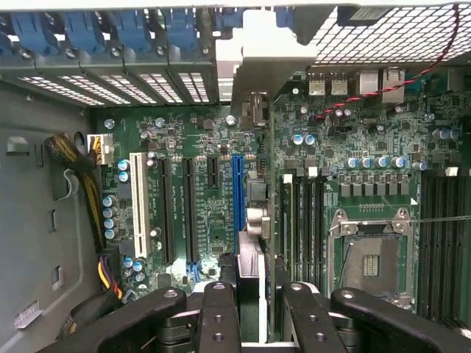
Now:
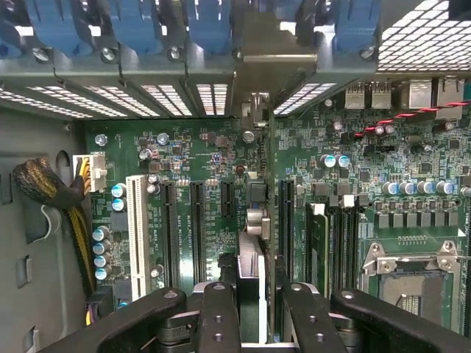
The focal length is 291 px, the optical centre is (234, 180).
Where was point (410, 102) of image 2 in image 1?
[360, 89]
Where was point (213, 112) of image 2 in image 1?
[199, 100]
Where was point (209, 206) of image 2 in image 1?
[198, 178]
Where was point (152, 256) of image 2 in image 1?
[151, 220]
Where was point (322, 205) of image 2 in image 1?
[290, 175]
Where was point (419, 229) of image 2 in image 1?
[376, 197]
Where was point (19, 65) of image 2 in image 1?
[56, 60]
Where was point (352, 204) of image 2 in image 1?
[315, 174]
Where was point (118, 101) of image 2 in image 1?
[122, 88]
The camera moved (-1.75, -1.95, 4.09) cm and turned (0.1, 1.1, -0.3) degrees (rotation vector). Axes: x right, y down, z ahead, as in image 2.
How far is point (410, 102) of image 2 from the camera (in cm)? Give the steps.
Match in image 1: (360, 89)
Lens distortion: small
Corrected for the turn = (360, 89) rotated by (-0.1, -1.1, 0.3) degrees = (354, 91)
Parallax in x = 354 − 410 = -56 px
Pixels from centre = 354 − 234 = 120 px
Depth = (focal length × move right − pixels from centre × move ahead) / parallax = (291 × (-1.75) − 120 × 4.09) / (-56) = (-509.25 − 490.8) / (-56) = -1000.05 / (-56) = 17.9 cm
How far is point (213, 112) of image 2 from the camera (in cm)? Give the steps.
Match in image 1: (199, 100)
Lens distortion: small
Corrected for the turn = (199, 100) rotated by (-0.1, -1.1, 0.3) degrees = (194, 100)
Parallax in x = 194 − 213 = -19 px
Pixels from centre = 194 − 234 = -40 px
Depth = (focal length × move right − pixels from centre × move ahead) / parallax = (291 × (-1.75) − (-40) × 4.09) / (-19) = (-509.25 − (-163.6)) / (-19) = -345.65 / (-19) = 18.2 cm
